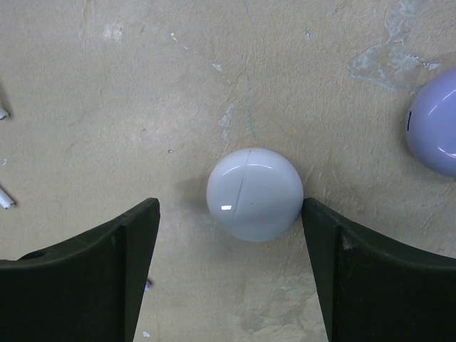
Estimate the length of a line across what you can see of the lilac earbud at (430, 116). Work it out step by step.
Physical size ≈ 3.8 cm
Endpoints: (430, 81), (430, 168)
Size in pixels = 168 - 81 = 87 px
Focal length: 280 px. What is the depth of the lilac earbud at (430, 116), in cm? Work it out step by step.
Distance from the camera = focal length · physical size / size in pixels = 280 · 3.8 / 87 = 12.2 cm
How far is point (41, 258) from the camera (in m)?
0.07
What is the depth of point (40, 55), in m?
0.16
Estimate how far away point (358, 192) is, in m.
0.15
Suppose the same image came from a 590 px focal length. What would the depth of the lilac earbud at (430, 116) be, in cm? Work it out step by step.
Distance from the camera = focal length · physical size / size in pixels = 590 · 3.8 / 87 = 25.8 cm
